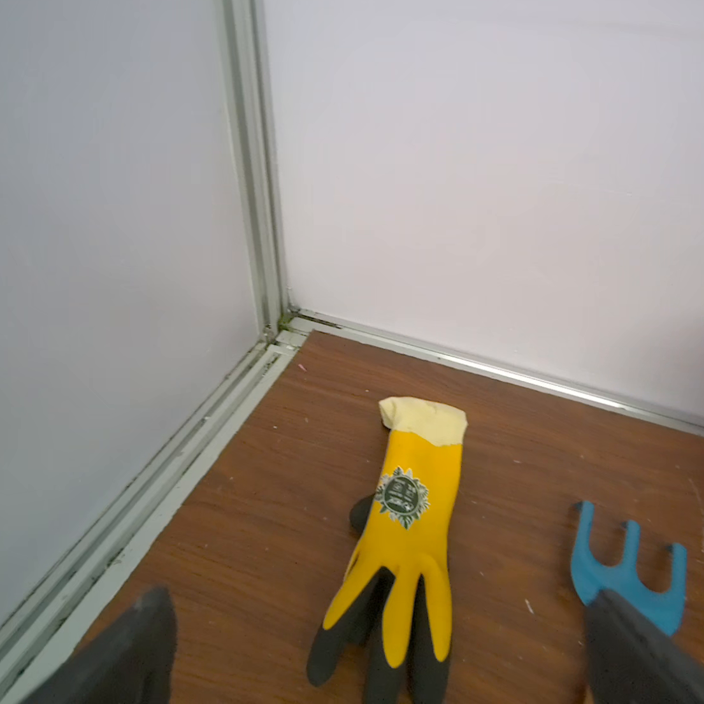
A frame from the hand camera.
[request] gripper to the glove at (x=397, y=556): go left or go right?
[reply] Confirmed: right.
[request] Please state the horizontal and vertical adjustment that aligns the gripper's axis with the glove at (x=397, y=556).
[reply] It's 1.4 centimetres right and 15.0 centimetres down in the gripper's frame.
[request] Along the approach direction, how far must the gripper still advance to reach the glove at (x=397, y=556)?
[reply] Around 13.4 centimetres forward.
